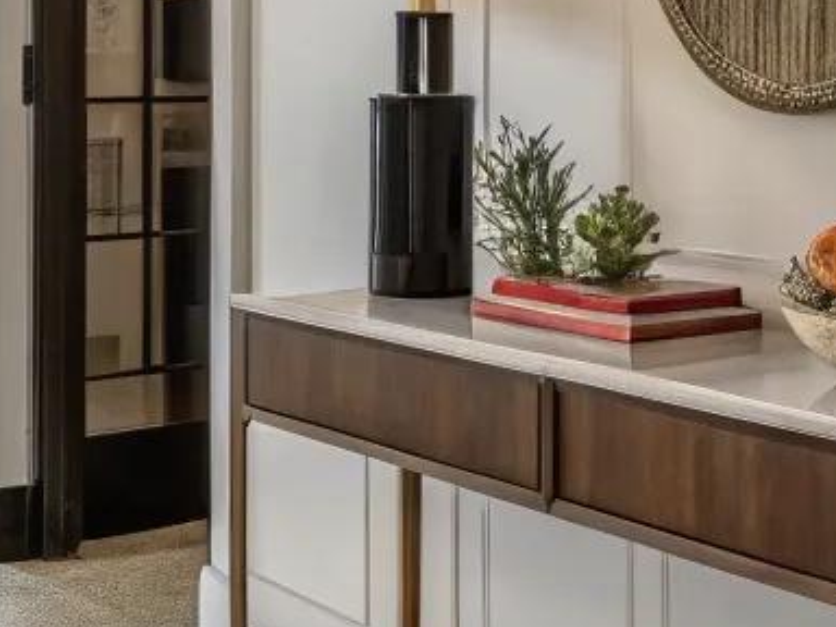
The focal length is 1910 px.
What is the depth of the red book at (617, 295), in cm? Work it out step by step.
Edge pixels: (491, 293), (745, 298)
Real size ≈ 30.2 cm
Apparent size = √((745 - 491)² + (298 - 293)²) = 254 px
Depth = focal length · real size / apparent size = 1910 · 30.2 / 254 = 227.1 cm
